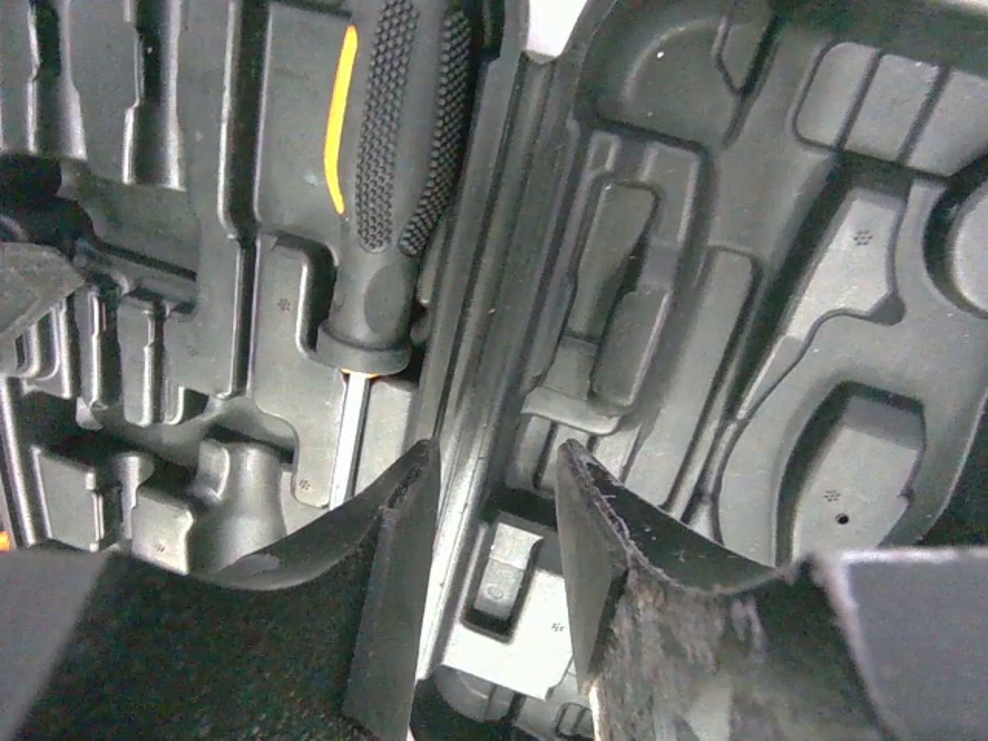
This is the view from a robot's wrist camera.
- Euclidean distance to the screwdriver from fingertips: 3.1 in
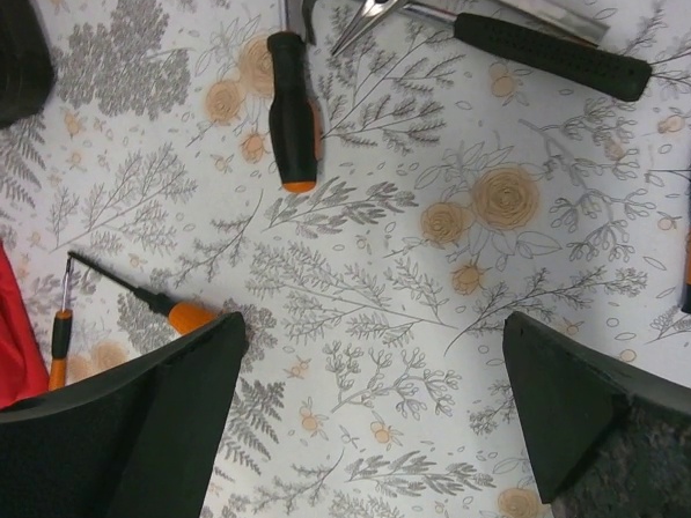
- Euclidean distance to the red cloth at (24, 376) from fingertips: 16.4 in
